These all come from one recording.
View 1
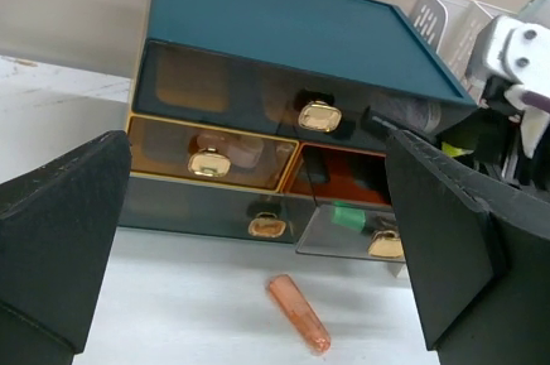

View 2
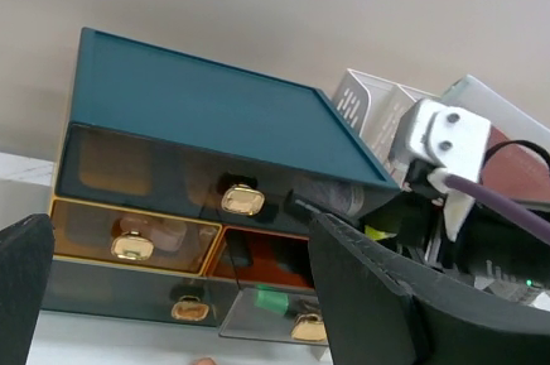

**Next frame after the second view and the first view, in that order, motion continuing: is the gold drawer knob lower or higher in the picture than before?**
higher

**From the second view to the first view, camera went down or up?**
down

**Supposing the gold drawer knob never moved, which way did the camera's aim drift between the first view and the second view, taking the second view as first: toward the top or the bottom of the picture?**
the bottom

